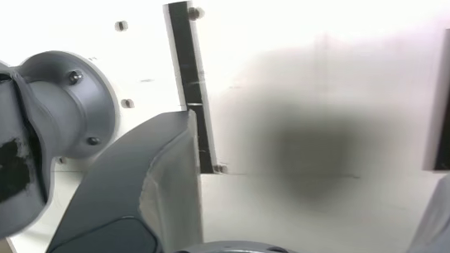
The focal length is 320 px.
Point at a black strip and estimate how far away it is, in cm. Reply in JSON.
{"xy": [184, 44], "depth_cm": 25.6}
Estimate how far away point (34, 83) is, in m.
0.275
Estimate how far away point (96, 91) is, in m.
0.283
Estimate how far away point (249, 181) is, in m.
0.297
